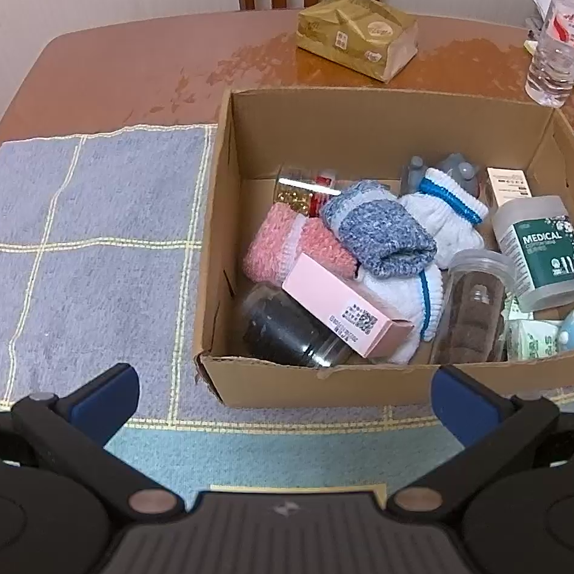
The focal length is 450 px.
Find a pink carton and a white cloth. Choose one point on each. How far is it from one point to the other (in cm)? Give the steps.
Pink carton: at (350, 309), depth: about 26.6 cm
White cloth: at (403, 295), depth: about 30.4 cm
Gap across the image: about 4.4 cm
Depth gap = 30.4 - 26.6 = 3.8 cm
Total distance = sqrt(gap across the image^2 + depth gap^2) = sqrt(4.4^2 + 3.8^2) = 5.8 cm
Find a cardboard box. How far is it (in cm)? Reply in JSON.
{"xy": [359, 134], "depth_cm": 36.5}
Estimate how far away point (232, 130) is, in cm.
34.9
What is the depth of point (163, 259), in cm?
36.9
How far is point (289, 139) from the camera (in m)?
0.370
